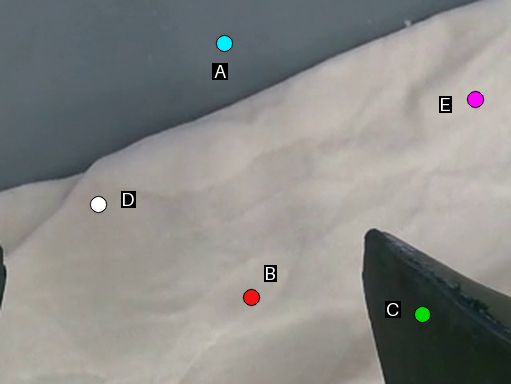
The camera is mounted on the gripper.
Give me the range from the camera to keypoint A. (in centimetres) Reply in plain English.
The z-distance from the camera to keypoint A is 23.9 cm.
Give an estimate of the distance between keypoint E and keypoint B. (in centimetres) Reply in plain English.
In the real scene, keypoint E and keypoint B are separated by 11.6 cm, point to point.
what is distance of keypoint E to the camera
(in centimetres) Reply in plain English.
The estimated depth of keypoint E from the camera is 25.1 cm.
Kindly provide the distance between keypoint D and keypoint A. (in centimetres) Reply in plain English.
Measured in 3D, the distance from keypoint D to keypoint A is 7.9 cm.
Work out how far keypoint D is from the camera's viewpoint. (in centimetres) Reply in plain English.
The distance between the lens and keypoint D is 21.4 cm.
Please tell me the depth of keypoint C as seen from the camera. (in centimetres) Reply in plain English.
Along the camera's viewing axis, keypoint C is 11.6 cm out.
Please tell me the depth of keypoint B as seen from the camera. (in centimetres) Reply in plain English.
The depth of keypoint B is 22.9 cm.
